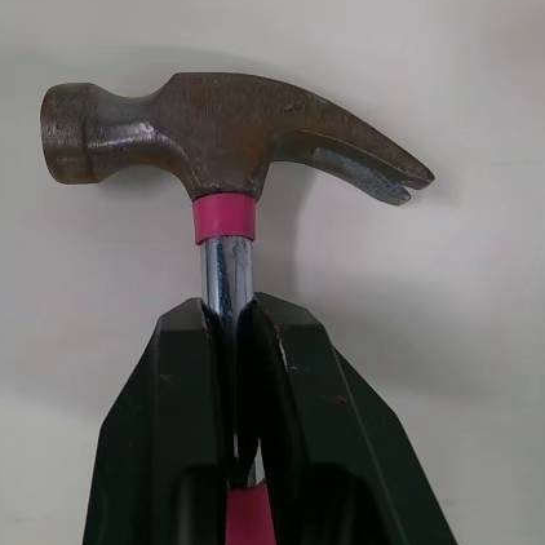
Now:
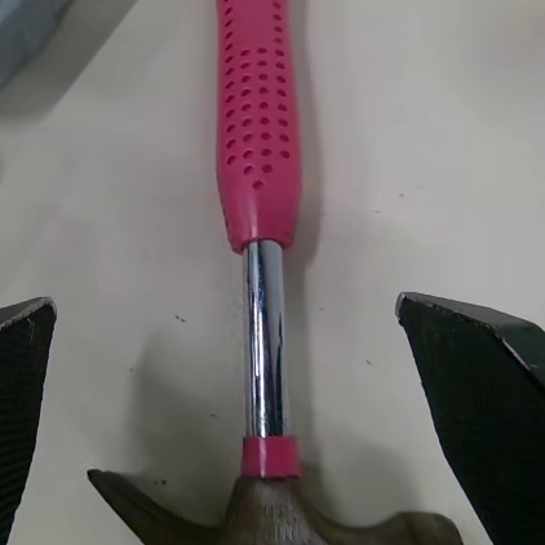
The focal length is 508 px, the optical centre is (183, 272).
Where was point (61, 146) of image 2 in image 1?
out of view
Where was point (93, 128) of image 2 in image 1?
out of view
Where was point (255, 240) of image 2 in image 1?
moved
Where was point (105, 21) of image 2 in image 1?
out of view
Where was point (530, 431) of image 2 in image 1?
on the gripper
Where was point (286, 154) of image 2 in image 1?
moved
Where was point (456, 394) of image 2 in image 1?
on the gripper
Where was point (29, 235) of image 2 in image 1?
out of view
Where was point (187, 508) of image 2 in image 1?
out of view
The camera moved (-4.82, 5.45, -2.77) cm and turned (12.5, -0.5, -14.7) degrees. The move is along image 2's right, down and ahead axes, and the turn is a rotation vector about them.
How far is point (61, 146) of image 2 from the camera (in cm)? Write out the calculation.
Match in image 1: out of view, so can't triangulate
Estimated depth ≈ 14.7 cm
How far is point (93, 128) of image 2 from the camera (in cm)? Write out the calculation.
Match in image 1: out of view, so can't triangulate
Estimated depth ≈ 14.8 cm
